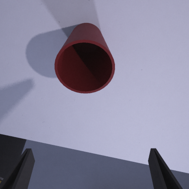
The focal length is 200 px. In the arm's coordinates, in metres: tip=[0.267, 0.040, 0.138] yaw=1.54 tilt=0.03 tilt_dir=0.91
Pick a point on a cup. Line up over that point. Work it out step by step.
Cup: pixel (85, 60)
Where the gripper would land: (91, 37)
Gap right in the picture ≈ -0.009 m
Gap up in the picture ≈ -0.024 m
Picture right, in the arm's axes = (cos(yaw), sin(yaw)) = (cos(1.54), sin(1.54)) = (0.031, 1.000)
Picture up, in the arm's axes = (-sin(yaw), cos(yaw)) = (-1.000, 0.031)
Move = gap right × picture right + gap up × picture up = -0.009 × (0.031, 1.000) + (-0.024) × (-1.000, 0.031) = (0.024, -0.010) m
Target = tip + move = (0.267, 0.040) + (0.024, -0.010) = (0.291, 0.030) m
Length of the move = √(0.024² + (-0.010)²) = 0.026 m
Lined up before the move (within 0.02 m)? 0.026 ≥ 0.02, so no
